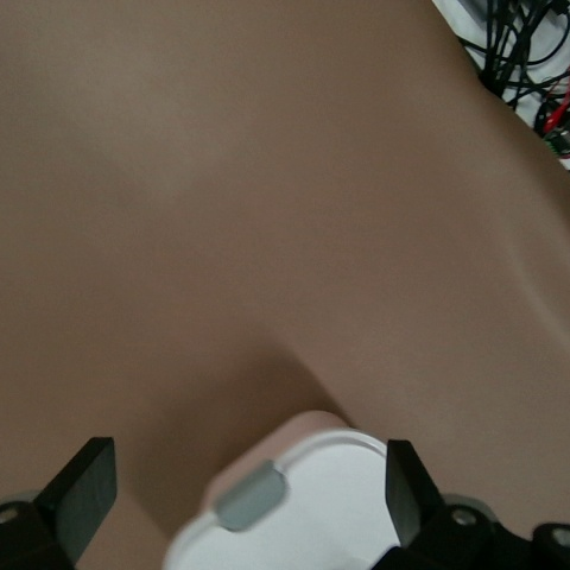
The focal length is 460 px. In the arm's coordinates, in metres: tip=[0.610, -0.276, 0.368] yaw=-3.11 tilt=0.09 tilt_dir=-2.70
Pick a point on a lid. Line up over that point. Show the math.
Lid: pixel (305, 511)
Spot straight below the gripper: (243, 329)
Error right in the image ≈ 0.049 m
Error up in the image ≈ -0.140 m
Image right, in the arm's axes = (cos(yaw), sin(yaw)) = (cos(-3.11), sin(-3.11)) = (-1.000, -0.032)
Image up, in the arm's axes = (-sin(yaw), cos(yaw)) = (0.032, -1.000)
Move = error right · image right + error up · image up = 0.049 · (-1.000, -0.032) + (-0.140) · (0.032, -1.000) = (-0.053, 0.138) m
Goal = tip + move = (0.610, -0.276) + (-0.053, 0.138) = (0.557, -0.138) m
Distance to move = √((-0.053)² + 0.138²) = 0.148 m
Lined up before the move (within 0.02 m)? 0.148 ≥ 0.02, so no
